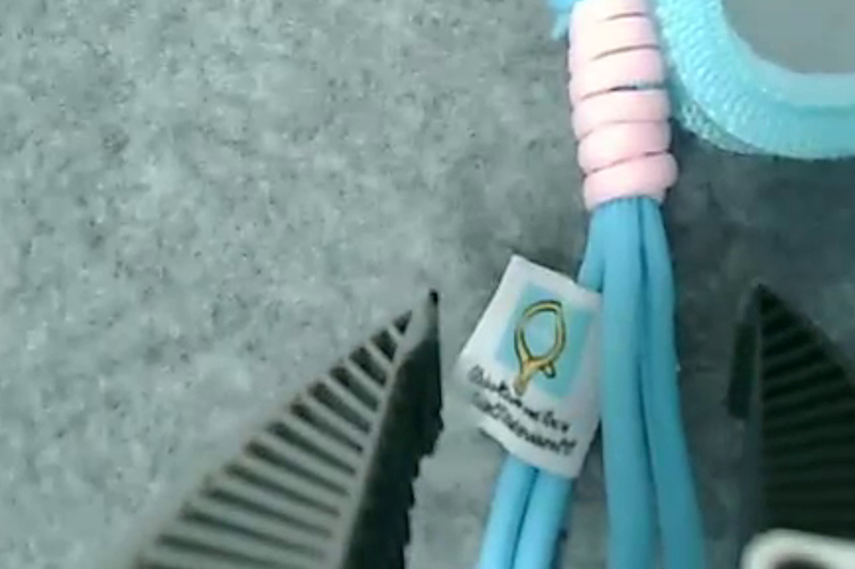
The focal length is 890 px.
camera to the small white label distance pls
A: 19.8 cm
B: 13.7 cm
B

What's the small white label's width?
2.2 cm

